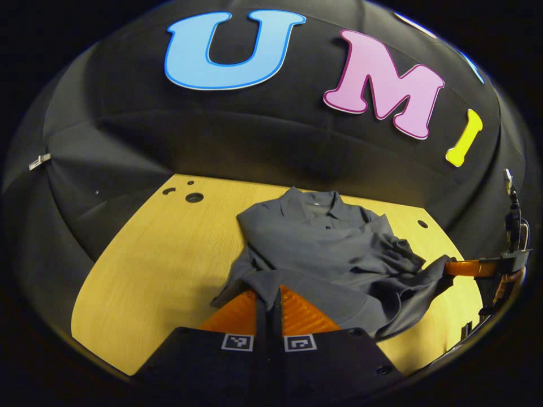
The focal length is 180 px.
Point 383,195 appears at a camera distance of 59.2 cm.
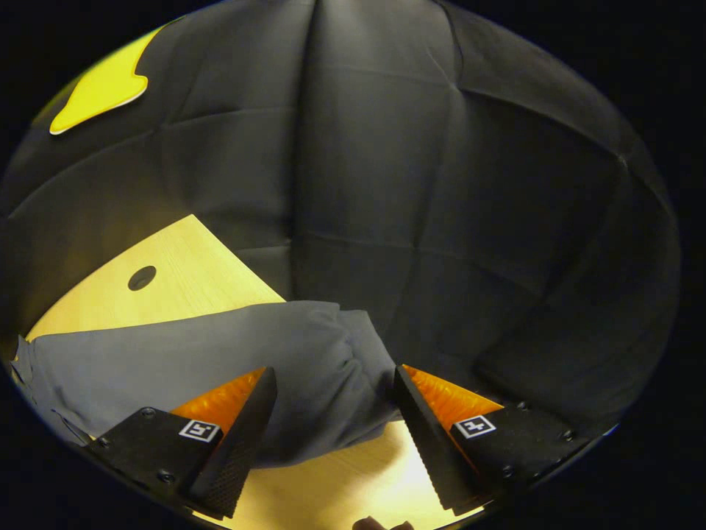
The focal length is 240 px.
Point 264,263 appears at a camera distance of 51.4 cm.
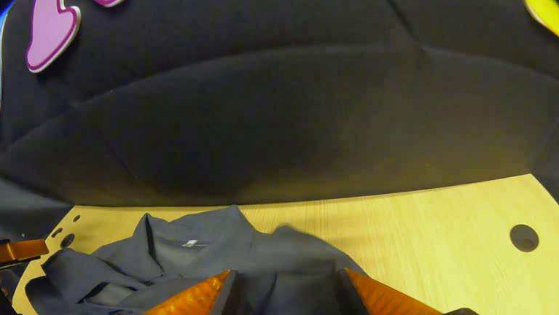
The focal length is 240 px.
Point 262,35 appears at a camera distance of 15.7 cm.
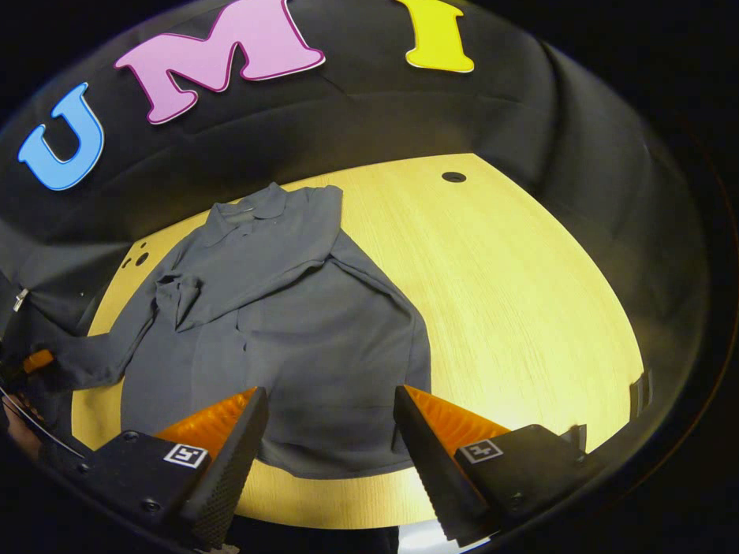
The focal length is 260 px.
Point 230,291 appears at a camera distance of 36.0 cm.
